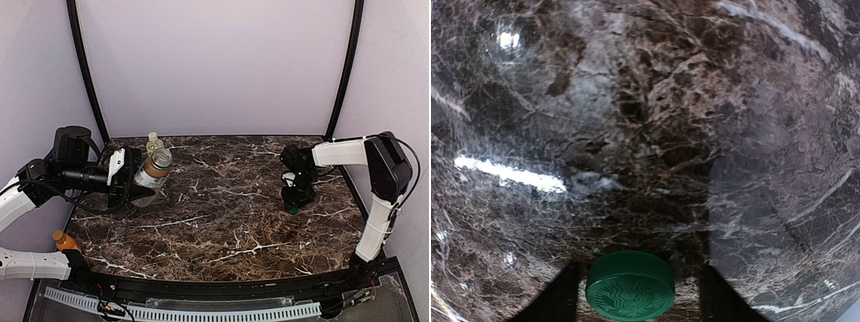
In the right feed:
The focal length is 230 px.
teleop check: sideways distance from claw to the dark green cap seen at (x=631, y=285)? A rough figure will do.
=> 4 millimeters left
